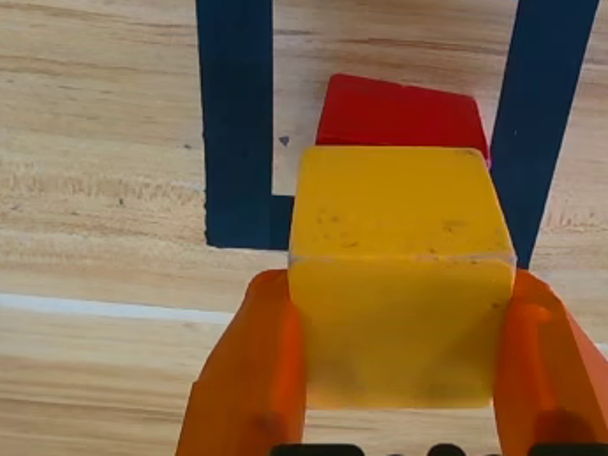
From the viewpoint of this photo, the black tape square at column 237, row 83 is 7.4 inches away.
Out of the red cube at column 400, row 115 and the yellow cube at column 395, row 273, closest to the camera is the yellow cube.
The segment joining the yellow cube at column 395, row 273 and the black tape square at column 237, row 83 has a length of 3.6 inches.
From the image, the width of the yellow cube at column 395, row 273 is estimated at 1.6 inches.
